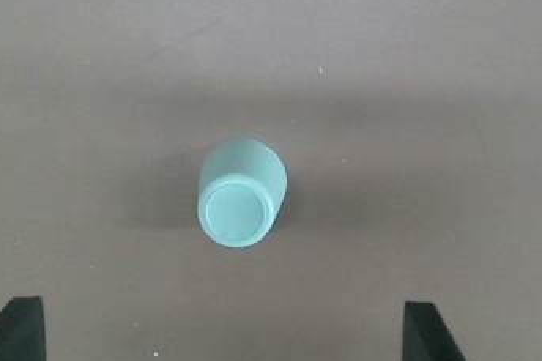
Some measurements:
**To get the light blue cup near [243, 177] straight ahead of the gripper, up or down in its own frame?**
Down.

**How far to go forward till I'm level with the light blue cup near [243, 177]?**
27.5 centimetres.

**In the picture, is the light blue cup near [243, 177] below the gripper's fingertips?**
No.

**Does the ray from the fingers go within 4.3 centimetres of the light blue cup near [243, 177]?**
Yes.

